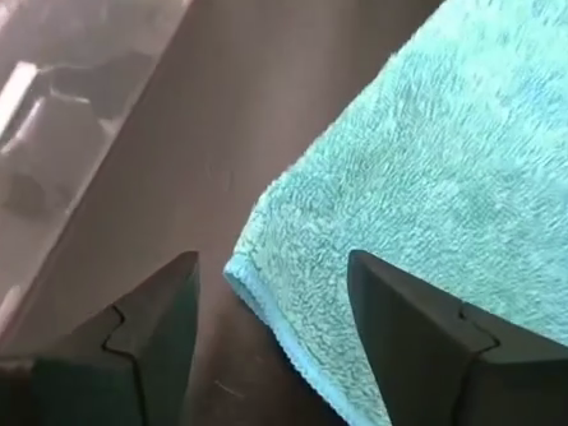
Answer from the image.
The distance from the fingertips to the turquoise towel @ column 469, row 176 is 9cm.
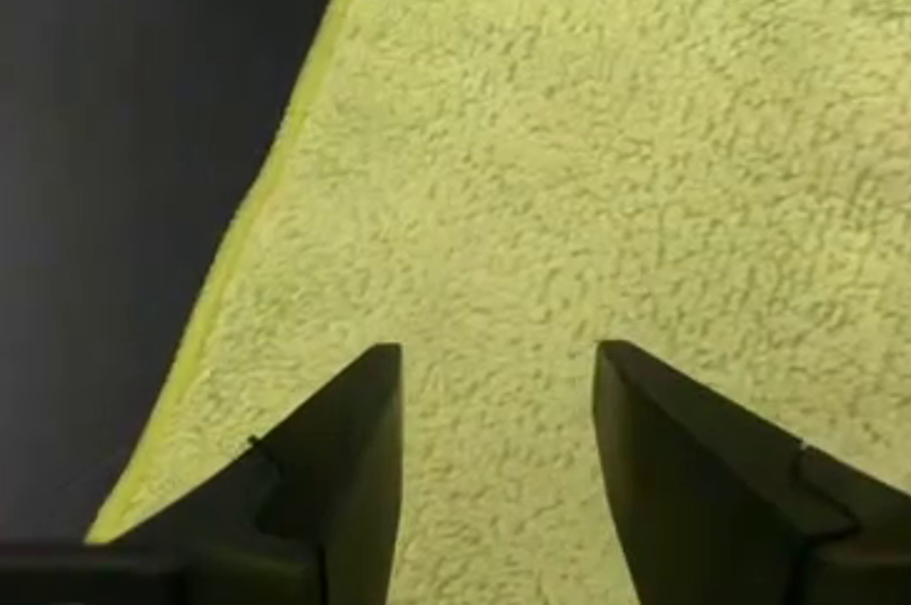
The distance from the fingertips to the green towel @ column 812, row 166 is 6cm.
